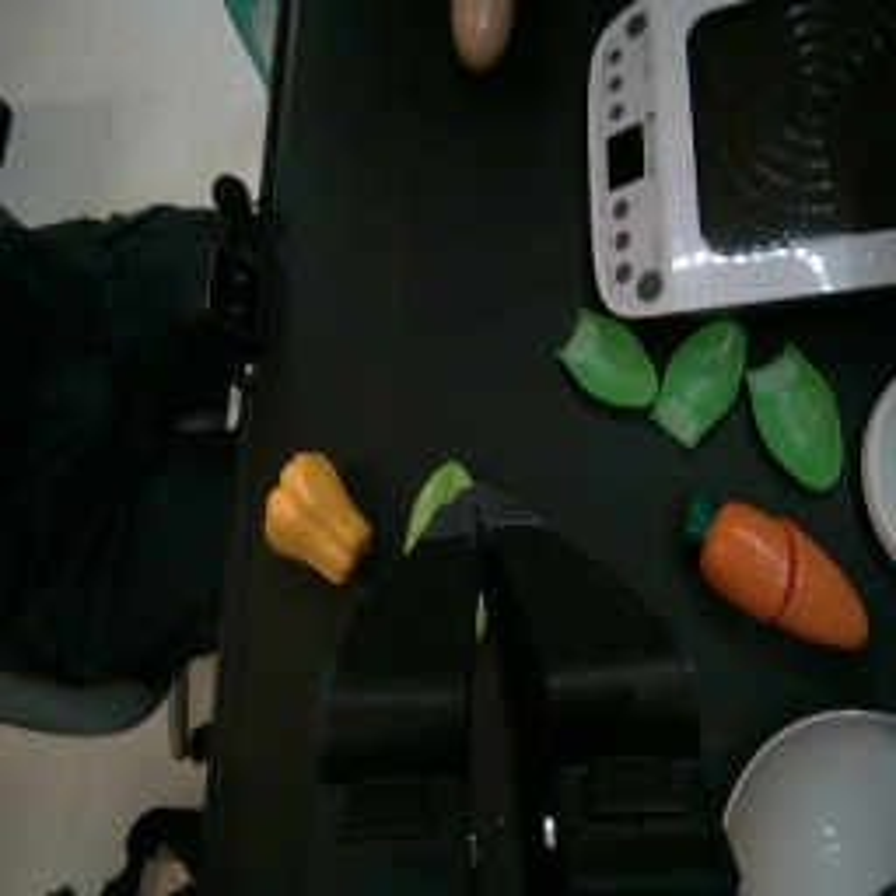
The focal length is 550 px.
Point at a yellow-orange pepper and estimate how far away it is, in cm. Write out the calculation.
Position in the image: (316, 512)
Edges: (274, 490), (369, 543)
Apparent size = sqrt((369 - 274)^2 + (543 - 490)^2) = 109 px
Actual size: about 6.0 cm
Depth = focal length * actual size / apparent size = 550 * 6.0 / 109 = 30.3 cm
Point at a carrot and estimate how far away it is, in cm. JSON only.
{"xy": [782, 575], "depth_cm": 23.8}
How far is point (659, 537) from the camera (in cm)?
28.6
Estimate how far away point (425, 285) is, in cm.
37.2
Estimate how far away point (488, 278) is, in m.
0.357
